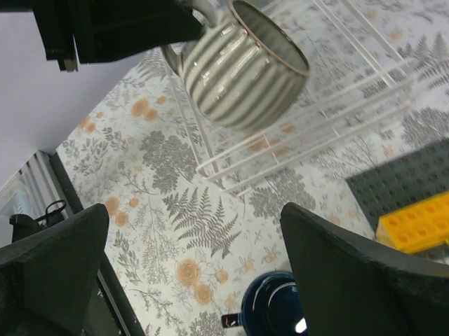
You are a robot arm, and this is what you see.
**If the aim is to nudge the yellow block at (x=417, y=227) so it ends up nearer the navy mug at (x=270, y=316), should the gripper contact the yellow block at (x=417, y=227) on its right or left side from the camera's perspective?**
right

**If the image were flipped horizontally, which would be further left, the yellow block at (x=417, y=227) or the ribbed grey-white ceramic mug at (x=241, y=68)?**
the yellow block

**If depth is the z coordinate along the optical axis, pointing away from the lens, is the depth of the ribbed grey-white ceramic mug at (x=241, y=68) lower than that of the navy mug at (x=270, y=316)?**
yes

